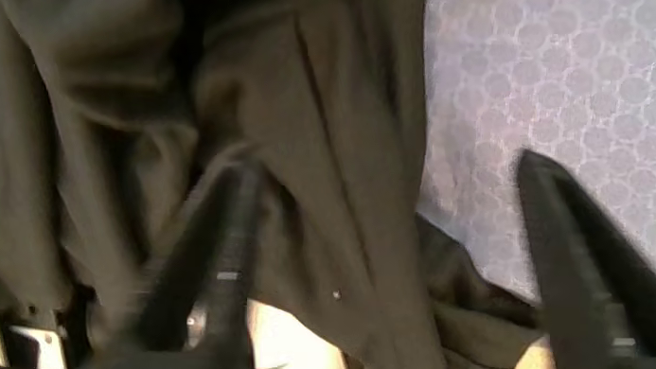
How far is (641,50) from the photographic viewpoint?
0.139 metres

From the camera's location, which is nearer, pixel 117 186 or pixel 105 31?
pixel 105 31

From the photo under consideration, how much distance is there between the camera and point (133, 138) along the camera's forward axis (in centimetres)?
17.1

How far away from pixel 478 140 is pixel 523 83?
0.060 feet

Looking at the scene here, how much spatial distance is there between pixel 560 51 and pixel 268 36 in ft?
0.232

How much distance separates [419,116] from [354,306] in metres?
0.062

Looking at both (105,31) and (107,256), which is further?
(107,256)

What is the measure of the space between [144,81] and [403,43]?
64 mm

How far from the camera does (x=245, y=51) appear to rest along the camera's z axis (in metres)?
0.151

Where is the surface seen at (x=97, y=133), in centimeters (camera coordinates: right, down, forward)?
(-6.2, -1.4, 16.3)

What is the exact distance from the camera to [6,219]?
18.9 centimetres

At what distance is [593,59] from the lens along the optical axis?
143 mm

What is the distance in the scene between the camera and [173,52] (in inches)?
6.07

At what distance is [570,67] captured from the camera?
145 millimetres

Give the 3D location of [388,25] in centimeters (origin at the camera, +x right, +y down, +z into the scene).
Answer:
(1.5, -3.9, 14.8)

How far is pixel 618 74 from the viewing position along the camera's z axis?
14.3cm

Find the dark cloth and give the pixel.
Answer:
(64, 58)
